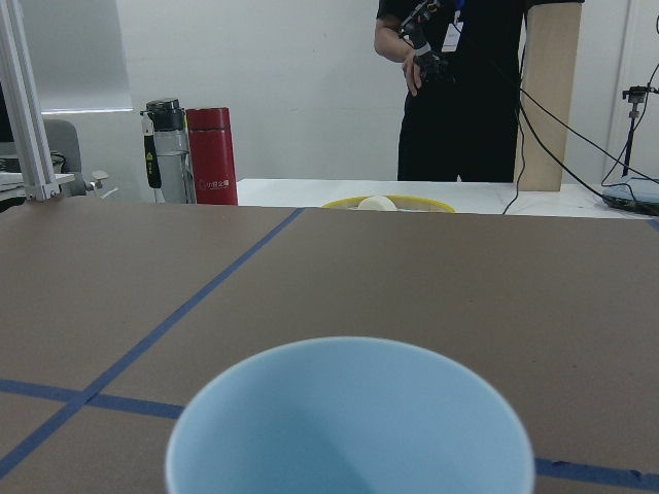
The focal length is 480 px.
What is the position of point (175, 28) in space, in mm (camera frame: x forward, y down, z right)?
(2462, -1140, -794)

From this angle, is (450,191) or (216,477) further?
(450,191)

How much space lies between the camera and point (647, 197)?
0.908m

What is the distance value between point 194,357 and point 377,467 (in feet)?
0.559

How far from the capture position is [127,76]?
2610mm

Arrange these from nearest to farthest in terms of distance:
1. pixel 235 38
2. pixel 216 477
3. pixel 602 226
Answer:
pixel 216 477 < pixel 602 226 < pixel 235 38

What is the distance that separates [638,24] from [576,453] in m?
2.484

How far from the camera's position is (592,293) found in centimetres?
36.0

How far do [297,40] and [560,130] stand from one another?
1.654 m

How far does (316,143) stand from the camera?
2.522 meters

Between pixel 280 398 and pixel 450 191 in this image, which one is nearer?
pixel 280 398

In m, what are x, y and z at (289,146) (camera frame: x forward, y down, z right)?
(2.559, -0.548, -0.212)

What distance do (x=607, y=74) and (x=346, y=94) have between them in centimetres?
119.9

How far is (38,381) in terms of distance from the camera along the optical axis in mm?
279

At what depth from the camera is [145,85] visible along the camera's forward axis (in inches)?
102.64

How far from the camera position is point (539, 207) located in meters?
0.987

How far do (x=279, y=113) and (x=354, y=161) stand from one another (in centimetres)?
46.5

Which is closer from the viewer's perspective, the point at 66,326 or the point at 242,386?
the point at 242,386

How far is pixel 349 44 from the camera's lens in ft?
7.599

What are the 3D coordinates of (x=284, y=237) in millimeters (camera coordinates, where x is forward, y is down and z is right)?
(514, -13, -48)

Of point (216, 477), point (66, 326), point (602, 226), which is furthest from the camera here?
point (602, 226)

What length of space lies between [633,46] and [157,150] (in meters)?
2.220

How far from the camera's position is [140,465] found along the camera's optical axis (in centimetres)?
21.4
